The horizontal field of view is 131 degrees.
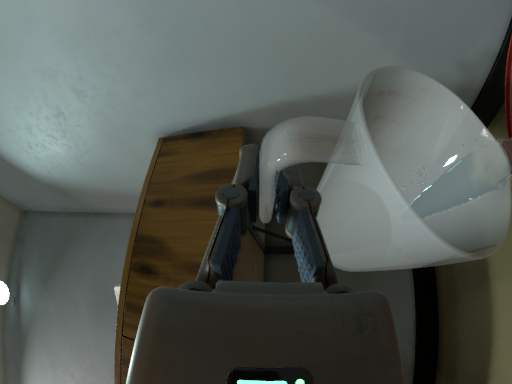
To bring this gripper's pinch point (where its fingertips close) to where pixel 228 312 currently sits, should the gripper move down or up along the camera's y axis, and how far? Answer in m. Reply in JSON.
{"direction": "down", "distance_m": 0.041}

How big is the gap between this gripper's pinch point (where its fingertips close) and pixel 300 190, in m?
0.04

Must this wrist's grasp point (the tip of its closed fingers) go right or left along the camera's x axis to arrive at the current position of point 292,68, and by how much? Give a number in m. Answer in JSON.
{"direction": "right", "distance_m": 0.052}

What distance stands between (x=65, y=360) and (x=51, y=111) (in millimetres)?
1206

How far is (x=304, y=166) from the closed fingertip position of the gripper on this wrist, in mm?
458

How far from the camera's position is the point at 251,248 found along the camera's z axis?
561 millimetres

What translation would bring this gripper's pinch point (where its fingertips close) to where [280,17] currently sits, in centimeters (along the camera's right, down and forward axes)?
(2.7, -23.3, 11.1)

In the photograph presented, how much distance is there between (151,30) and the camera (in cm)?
25.7

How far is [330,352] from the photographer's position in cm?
4.1

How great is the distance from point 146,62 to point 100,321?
3.406 ft

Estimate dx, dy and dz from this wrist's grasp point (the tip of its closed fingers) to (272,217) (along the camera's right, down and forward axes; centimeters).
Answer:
(5.4, 10.6, 69.4)

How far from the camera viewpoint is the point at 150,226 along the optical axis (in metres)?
0.38

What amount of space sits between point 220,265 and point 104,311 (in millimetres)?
1068

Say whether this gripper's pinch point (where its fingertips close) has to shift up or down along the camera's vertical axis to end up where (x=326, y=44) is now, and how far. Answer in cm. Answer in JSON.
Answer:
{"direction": "up", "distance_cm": 21.3}

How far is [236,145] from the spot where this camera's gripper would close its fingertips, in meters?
0.31

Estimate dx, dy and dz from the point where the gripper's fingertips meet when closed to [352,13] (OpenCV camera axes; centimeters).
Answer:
(12.9, -24.0, 8.9)

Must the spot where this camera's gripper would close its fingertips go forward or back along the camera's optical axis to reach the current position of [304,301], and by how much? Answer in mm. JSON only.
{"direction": "back", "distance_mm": 83}

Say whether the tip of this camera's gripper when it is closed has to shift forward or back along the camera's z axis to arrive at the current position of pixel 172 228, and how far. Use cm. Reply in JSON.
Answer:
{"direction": "forward", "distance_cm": 23.1}

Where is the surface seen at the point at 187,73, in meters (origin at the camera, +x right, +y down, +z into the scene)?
(-0.118, -0.204, 0.338)

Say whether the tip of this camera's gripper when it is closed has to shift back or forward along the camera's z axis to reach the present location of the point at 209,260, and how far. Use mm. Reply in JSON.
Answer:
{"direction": "back", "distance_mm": 58}
